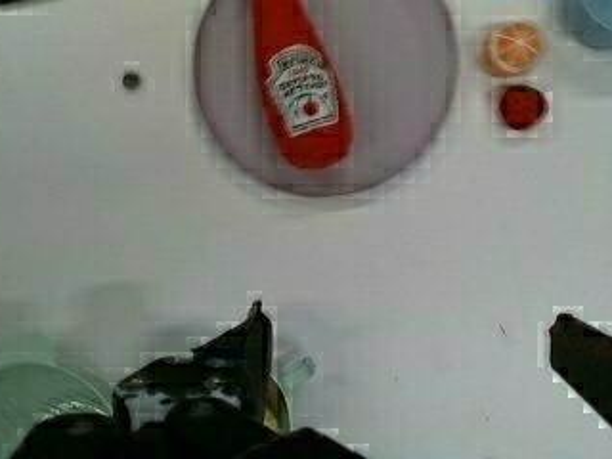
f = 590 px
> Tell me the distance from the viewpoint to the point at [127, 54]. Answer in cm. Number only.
52.0
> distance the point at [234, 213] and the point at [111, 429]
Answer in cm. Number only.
45.4
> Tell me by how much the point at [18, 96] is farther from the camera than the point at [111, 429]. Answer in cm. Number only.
42.7
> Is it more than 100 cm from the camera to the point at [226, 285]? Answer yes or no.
No
